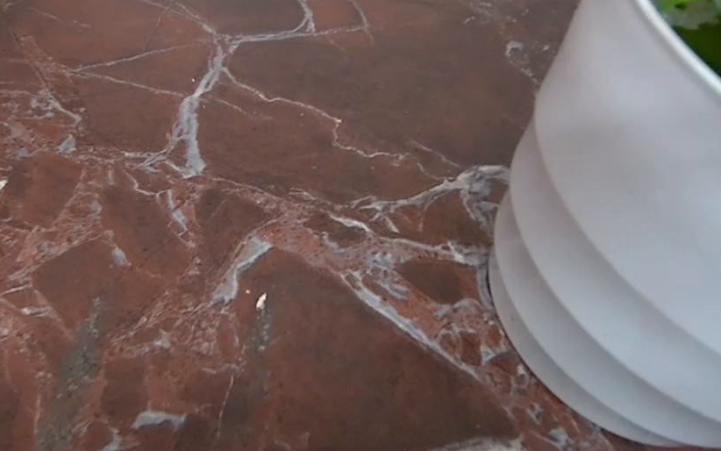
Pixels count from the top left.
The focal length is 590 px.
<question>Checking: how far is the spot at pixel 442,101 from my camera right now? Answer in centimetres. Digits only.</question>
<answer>28.6</answer>
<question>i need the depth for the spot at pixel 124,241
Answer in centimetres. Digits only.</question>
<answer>19.6</answer>
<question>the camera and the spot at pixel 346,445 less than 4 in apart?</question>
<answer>No.</answer>
